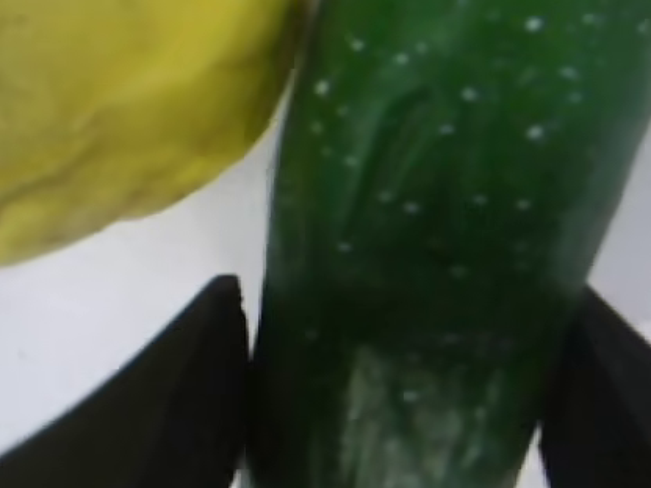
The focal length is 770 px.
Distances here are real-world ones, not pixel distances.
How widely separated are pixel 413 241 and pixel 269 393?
0.032m

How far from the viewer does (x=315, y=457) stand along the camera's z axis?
10.0cm

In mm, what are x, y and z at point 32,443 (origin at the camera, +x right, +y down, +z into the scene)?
(-28, 19, 81)

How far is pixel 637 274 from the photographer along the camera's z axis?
4.71 inches

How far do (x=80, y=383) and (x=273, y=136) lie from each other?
75mm

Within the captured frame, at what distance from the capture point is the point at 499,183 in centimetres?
8.2

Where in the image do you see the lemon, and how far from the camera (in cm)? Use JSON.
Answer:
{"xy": [80, 53], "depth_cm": 8.8}

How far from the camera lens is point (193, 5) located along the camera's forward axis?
0.296 feet

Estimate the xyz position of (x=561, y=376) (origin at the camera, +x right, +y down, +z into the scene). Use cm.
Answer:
(3.2, 1.8, 10.4)

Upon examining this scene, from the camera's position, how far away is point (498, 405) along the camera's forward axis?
0.095 meters

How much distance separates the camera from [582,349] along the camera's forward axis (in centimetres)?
9.6

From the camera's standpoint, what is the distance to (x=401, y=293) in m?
0.089

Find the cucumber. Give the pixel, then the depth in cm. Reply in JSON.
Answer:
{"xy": [490, 133], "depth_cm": 8.0}

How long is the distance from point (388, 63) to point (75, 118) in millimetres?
36

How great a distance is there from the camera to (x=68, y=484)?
0.239 ft

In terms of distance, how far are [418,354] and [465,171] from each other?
2.3cm
